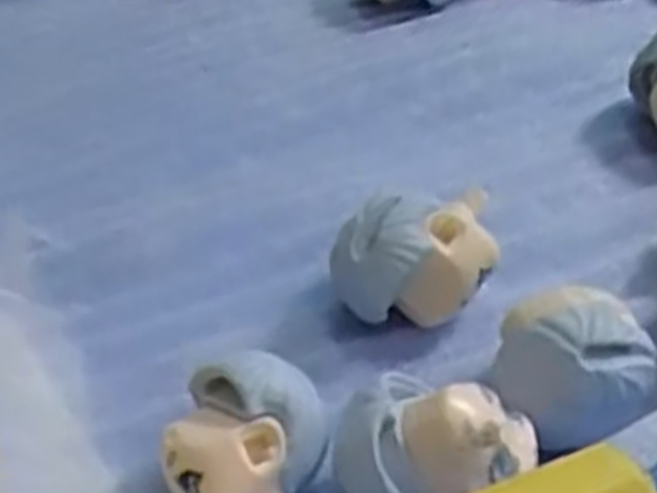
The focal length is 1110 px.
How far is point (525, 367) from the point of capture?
17.0cm

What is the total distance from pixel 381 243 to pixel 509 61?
0.09 meters

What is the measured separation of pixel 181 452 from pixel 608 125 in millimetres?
130

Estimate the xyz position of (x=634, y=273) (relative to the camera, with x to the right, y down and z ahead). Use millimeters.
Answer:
(56, 6, 214)

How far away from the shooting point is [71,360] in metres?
0.19

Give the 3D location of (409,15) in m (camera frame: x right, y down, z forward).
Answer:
(0.019, -0.056, 0.282)

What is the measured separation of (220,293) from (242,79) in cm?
7.0

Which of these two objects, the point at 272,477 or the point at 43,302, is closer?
the point at 272,477

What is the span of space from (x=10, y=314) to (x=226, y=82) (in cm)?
8.5

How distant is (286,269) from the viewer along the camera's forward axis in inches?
8.22

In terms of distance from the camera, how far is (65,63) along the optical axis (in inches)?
10.32

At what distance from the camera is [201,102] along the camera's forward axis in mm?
250

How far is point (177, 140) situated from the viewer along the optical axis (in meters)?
0.24

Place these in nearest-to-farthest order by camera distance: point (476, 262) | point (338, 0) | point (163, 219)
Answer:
point (476, 262) < point (163, 219) < point (338, 0)

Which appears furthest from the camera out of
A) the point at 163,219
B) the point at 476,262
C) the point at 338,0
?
the point at 338,0

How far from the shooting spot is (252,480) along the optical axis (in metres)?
0.15

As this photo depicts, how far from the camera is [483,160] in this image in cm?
23.4

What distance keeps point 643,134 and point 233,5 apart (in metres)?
0.11

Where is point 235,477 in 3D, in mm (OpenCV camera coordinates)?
(-13, 32, 153)

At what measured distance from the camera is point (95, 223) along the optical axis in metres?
0.22

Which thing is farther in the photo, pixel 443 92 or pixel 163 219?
pixel 443 92

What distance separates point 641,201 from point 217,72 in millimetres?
98

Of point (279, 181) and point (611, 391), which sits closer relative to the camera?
point (611, 391)
